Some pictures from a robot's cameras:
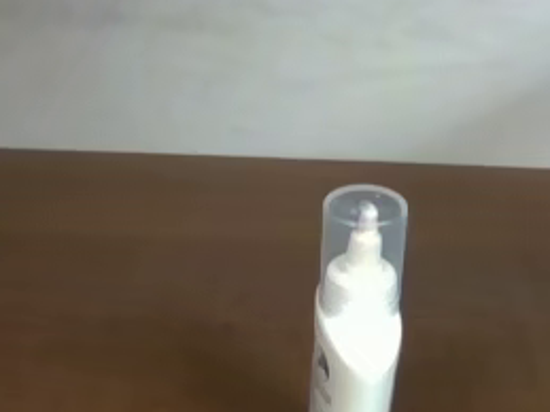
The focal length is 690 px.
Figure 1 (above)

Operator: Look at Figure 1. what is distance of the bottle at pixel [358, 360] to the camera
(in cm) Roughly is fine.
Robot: Approximately 24 centimetres.
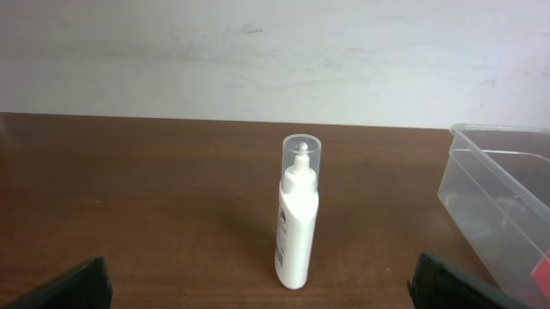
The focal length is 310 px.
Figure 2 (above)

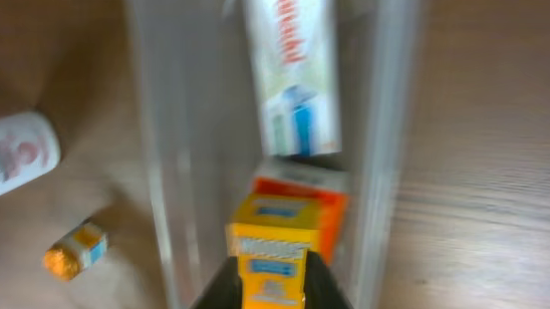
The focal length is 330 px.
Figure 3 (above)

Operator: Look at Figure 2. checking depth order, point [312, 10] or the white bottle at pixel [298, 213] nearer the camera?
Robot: The white bottle at pixel [298, 213].
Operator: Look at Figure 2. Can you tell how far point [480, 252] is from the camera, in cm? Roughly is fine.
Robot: Approximately 33 centimetres.
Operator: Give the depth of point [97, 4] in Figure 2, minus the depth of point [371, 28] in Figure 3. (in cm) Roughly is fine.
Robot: 29 centimetres.
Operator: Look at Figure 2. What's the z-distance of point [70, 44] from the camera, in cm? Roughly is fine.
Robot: Approximately 55 centimetres.
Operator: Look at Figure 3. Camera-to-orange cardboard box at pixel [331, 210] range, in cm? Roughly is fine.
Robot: Approximately 23 centimetres.
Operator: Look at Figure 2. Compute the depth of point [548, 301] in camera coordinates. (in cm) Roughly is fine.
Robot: Approximately 25 centimetres.
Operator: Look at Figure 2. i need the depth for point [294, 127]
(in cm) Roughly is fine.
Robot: Approximately 61 centimetres.
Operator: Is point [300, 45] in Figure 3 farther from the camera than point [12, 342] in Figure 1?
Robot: Nope.
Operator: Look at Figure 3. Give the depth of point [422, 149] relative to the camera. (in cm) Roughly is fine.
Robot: Approximately 25 centimetres.
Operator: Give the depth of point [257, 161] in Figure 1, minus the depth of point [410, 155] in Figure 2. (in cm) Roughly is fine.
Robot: 9 centimetres.
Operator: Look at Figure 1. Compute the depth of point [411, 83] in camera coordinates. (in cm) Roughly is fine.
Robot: Approximately 59 centimetres.
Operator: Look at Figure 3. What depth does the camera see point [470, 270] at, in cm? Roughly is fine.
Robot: Approximately 28 centimetres.
